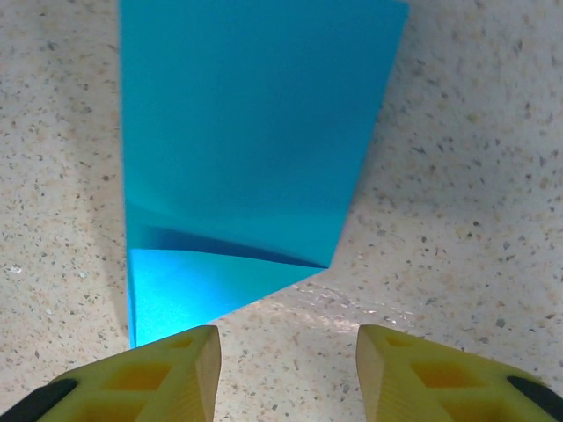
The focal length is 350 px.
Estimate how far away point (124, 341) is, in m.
0.20
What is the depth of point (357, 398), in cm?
16.9
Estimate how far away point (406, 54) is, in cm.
13.6
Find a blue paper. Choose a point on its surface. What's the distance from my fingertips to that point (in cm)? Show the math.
Where the fingertips would meet: at (287, 342), depth ~ 9.3 cm
Blue paper: at (251, 97), depth ~ 13.5 cm
Ahead = object depth - fingertip depth = 13.5 - 9.3 = 4.2 cm
Right of the fingertips ~ -1.4 cm
Down from the fingertips ~ -8.1 cm
Total distance = sqrt(ahead**2 + right**2 + down**2) = sqrt(4.2**2 + (-1.4)**2 + (-8.1)**2) = 9.2 cm
